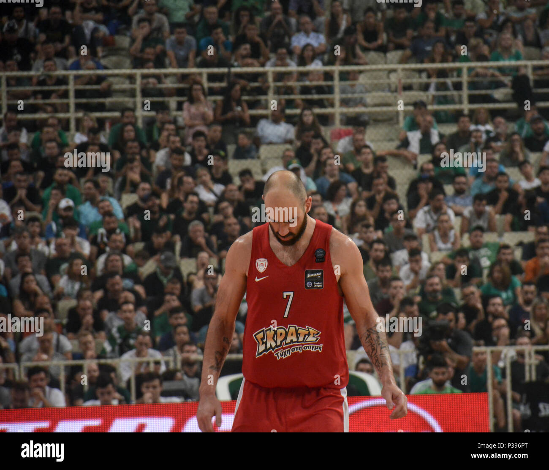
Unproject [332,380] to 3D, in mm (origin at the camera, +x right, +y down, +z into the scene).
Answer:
(256, 646, 3283)

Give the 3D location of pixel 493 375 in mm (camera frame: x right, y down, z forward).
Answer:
(1750, 1118, 5906)

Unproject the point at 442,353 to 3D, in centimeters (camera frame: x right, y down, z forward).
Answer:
(135, 95, 594)

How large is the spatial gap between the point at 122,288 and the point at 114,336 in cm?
44

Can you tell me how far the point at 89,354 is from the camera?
6043 millimetres

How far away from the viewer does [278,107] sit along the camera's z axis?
7.43 m

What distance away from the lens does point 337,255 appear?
10.8 feet

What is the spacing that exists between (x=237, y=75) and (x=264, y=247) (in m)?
4.59

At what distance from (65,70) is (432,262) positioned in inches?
165

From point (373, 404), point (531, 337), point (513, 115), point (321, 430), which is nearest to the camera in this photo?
point (321, 430)

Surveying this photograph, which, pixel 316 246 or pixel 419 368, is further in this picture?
pixel 419 368

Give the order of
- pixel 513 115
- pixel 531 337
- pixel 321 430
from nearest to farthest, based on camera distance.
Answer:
pixel 321 430 < pixel 531 337 < pixel 513 115

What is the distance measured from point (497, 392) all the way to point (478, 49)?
3.78 metres

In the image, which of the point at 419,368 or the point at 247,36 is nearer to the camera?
the point at 419,368

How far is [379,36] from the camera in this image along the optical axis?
26.1ft

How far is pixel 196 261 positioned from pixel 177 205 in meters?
0.61

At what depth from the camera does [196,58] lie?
7.78 meters

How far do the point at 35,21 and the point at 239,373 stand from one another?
4.42 m

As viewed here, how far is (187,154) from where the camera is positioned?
7.12m

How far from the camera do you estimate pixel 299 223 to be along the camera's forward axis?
3.28m

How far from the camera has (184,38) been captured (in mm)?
7816

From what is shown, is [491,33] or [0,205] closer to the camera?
[0,205]

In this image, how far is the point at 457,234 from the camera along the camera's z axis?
6.77 m
